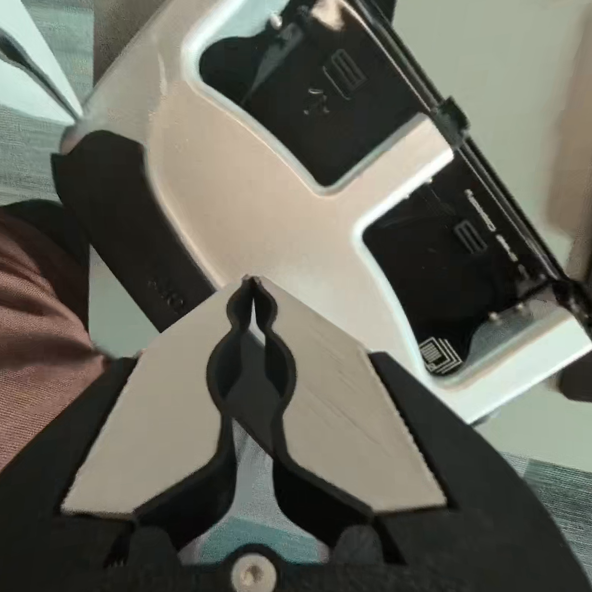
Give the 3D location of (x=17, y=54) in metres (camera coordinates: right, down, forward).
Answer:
(-0.113, -0.097, 0.157)

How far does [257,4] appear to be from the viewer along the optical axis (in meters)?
0.189

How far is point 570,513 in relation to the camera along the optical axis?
1148 mm

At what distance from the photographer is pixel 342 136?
227mm

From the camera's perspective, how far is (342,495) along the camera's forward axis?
0.065m

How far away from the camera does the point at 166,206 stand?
186 mm

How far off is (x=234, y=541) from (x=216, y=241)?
4.255ft

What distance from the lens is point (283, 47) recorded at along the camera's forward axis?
0.221 m

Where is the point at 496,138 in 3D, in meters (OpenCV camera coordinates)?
(0.110, -0.087, 0.244)

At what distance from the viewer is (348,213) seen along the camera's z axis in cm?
18.9

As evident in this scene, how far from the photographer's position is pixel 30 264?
0.281 metres

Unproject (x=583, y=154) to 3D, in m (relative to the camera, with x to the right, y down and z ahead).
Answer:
(0.155, -0.076, 0.242)

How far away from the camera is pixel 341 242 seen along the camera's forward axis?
19.0 cm
